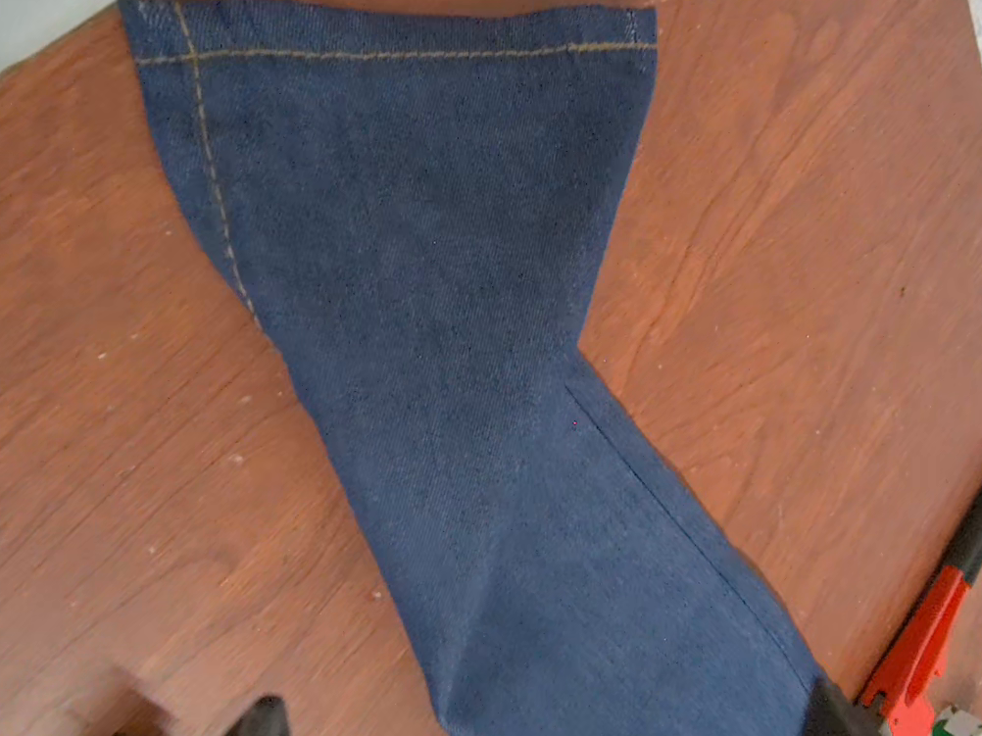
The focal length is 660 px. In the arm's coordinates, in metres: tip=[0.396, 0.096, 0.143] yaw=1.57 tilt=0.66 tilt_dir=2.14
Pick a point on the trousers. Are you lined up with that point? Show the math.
Trousers: pixel (399, 161)
Where the gripper would land if lowered vertically: (305, 471)
Offset right in the picture ~ 0.029 m
Offset up in the picture ~ 0.088 m
Picture right, in the arm's axes = (cos(yaw), sin(yaw)) = (cos(1.57), sin(1.57)) = (0.001, 1.000)
Picture up, in the arm's axes = (-sin(yaw), cos(yaw)) = (-1.000, 0.001)
Move = offset right * picture right + offset up * picture up = 0.029 * (0.001, 1.000) + 0.088 * (-1.000, 0.001) = (-0.088, 0.029) m
Goal = tip + move = (0.396, 0.096) + (-0.088, 0.029) = (0.308, 0.125) m
Length of the move = sqrt((-0.088)**2 + 0.029**2) = 0.093 m
Lined up (within 0.02 m)? 0.093 >= 0.02, so no
